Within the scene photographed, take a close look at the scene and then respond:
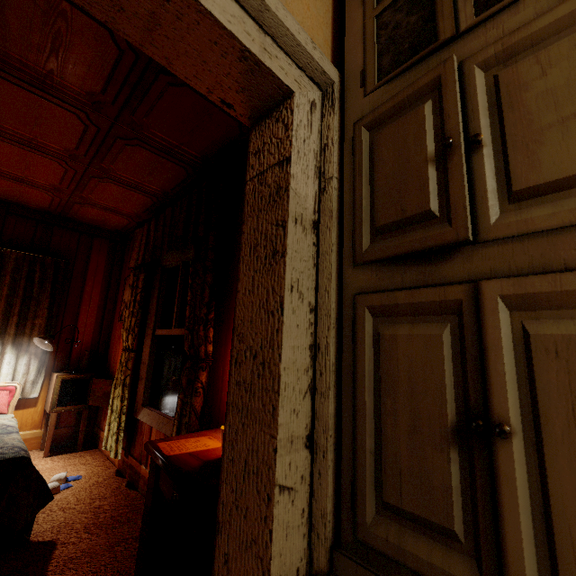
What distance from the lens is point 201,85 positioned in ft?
2.91

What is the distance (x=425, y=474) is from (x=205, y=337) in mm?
1649

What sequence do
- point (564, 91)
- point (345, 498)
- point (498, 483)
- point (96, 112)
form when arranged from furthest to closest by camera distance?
point (96, 112) > point (345, 498) > point (564, 91) > point (498, 483)

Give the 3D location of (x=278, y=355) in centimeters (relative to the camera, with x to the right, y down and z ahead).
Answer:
(-2, 17, 74)

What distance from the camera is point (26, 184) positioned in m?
3.08

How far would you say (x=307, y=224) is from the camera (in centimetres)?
87

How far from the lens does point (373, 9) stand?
96 centimetres

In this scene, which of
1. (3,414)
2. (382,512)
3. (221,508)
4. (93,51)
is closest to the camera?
(382,512)

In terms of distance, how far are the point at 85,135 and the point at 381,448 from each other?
292 centimetres

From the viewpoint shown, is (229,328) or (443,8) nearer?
(443,8)

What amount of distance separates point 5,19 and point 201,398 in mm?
2333

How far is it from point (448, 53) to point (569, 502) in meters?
0.99

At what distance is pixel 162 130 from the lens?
2.20 meters

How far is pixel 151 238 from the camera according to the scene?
298 cm

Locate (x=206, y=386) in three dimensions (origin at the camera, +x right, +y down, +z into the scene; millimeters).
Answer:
(-551, 666, 1947)

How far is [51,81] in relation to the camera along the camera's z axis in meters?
1.83

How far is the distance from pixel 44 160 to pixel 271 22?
2.89m

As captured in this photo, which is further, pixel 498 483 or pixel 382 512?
pixel 382 512

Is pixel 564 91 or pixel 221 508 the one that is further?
pixel 221 508

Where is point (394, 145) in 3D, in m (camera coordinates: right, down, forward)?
(0.29, -0.39, 0.79)

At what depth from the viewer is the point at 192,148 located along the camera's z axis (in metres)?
2.38

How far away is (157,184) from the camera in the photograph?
2971mm

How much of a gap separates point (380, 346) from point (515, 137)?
536 millimetres
